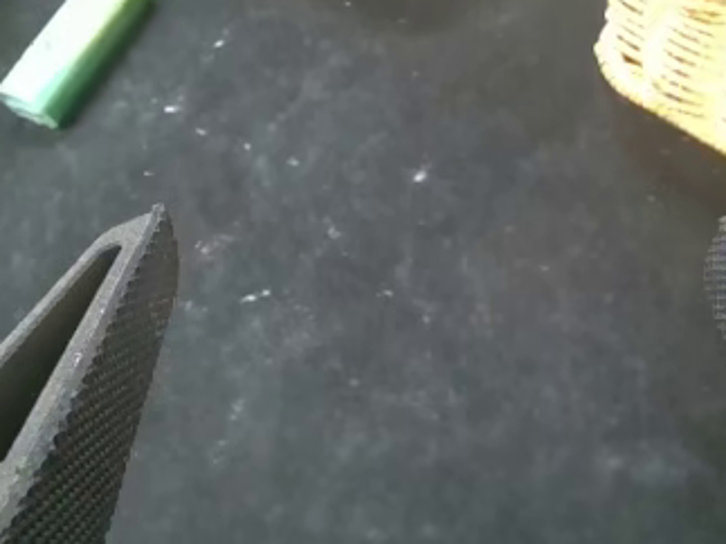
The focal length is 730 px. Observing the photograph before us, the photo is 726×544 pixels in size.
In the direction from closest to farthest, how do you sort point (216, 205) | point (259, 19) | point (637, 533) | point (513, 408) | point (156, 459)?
point (637, 533) → point (513, 408) → point (156, 459) → point (216, 205) → point (259, 19)

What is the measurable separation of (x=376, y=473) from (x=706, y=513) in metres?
0.094

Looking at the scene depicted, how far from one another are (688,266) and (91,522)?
0.195 meters

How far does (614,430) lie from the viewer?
0.691 feet

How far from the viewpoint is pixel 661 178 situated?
0.242 m

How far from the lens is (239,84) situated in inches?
12.36

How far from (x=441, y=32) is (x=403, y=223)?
0.292 feet

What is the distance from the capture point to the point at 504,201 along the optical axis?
255 millimetres

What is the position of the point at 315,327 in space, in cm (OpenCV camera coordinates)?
(-1.6, 1.9, 25.2)

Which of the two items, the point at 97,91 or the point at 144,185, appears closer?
the point at 144,185

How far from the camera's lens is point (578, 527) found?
20.2 cm

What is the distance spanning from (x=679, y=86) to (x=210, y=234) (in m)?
0.175

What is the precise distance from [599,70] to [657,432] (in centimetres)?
13.5

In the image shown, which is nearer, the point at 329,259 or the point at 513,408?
the point at 513,408

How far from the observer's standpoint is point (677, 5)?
21.0 cm

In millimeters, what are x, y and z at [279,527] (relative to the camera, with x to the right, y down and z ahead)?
(-25, 78, 225)

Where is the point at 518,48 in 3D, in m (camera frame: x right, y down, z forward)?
(0.061, -0.087, 0.282)

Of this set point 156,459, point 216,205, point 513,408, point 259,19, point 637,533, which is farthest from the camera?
point 259,19

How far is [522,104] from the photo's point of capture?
10.65 inches

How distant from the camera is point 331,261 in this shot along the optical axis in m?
0.262

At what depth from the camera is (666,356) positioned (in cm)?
21.6

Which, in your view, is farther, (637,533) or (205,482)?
(205,482)

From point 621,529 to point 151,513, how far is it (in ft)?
0.477
